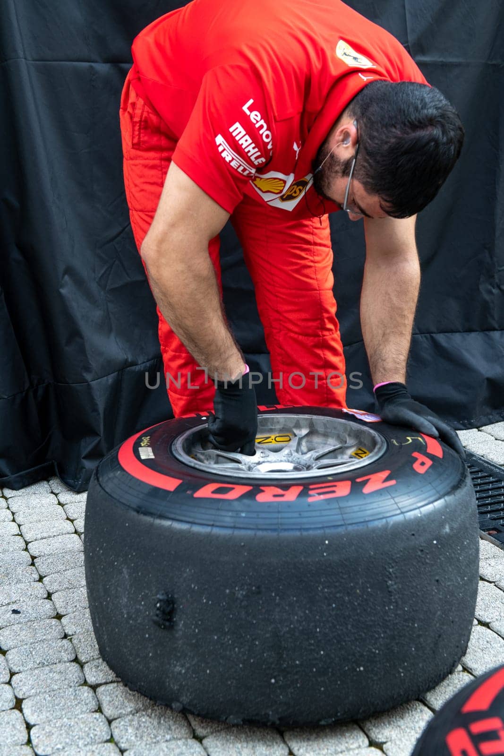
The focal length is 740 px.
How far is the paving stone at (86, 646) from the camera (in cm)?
196.4
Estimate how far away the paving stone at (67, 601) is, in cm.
219.7
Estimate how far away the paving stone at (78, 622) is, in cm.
207.8
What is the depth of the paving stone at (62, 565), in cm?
241.8
